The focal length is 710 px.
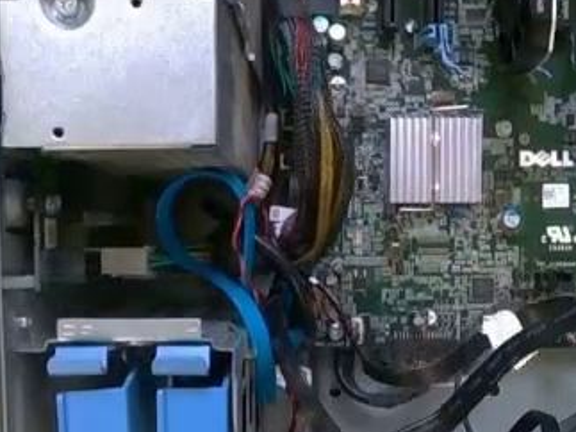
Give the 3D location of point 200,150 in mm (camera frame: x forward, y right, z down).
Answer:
(207, -25, -19)

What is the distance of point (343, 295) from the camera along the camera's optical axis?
1.124 ft

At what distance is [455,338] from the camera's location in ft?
1.114

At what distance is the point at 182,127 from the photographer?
0.202 metres

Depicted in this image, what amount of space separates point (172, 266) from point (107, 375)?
68 mm

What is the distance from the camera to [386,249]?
342 millimetres

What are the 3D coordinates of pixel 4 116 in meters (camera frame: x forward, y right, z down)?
(0.204, -0.081, -0.028)

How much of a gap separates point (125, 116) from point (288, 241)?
0.099 metres

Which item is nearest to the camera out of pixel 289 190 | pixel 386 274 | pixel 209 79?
pixel 209 79

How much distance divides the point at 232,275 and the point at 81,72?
0.096 m

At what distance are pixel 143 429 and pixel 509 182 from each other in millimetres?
210

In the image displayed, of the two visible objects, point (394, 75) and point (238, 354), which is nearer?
point (238, 354)

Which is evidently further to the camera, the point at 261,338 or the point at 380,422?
the point at 380,422

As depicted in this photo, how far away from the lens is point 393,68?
343 mm

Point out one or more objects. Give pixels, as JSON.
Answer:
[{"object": "blue wire", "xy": [166, 227]}, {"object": "black wire", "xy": [443, 402]}]

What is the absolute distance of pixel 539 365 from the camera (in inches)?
13.81

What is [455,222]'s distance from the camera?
1.120ft

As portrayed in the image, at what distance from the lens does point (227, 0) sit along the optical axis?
21.3 cm
